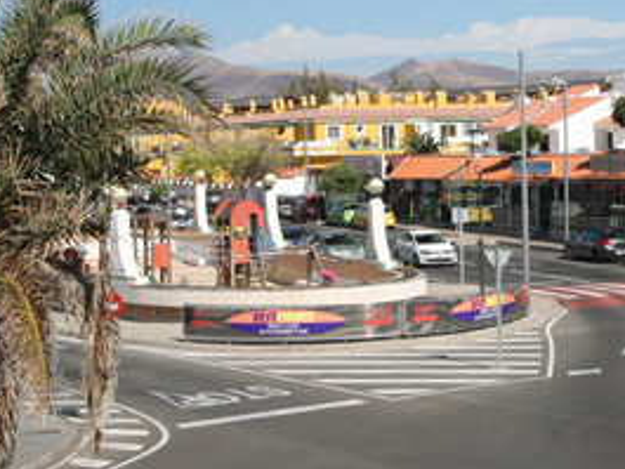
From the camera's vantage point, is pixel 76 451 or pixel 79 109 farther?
pixel 76 451

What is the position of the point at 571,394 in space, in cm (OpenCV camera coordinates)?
(482, 298, 2282)

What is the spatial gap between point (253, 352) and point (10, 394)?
20.0 m

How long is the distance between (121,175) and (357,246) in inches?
1405

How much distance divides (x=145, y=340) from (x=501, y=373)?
1057 cm

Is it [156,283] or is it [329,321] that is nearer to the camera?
[329,321]

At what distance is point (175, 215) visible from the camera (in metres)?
73.6

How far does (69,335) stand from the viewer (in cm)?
3265

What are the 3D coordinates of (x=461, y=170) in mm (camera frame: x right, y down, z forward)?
(8526, -3642, 70360)

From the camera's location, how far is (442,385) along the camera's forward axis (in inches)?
976

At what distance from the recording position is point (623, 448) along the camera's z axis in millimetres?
18251

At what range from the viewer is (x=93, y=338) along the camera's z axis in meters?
11.2

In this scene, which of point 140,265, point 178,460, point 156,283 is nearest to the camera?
point 178,460

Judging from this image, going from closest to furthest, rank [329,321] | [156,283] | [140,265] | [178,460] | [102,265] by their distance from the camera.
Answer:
[102,265]
[178,460]
[329,321]
[156,283]
[140,265]

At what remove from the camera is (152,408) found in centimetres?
2346

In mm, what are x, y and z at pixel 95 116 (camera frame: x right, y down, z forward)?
(-1892, -1048, 11098)

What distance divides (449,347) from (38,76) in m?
19.9

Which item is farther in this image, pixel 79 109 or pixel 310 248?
pixel 310 248

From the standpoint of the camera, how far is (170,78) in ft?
35.9

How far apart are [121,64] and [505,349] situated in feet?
63.7

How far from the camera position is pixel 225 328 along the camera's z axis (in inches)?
1235

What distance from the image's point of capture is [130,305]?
1421 inches

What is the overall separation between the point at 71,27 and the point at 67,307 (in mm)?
2470
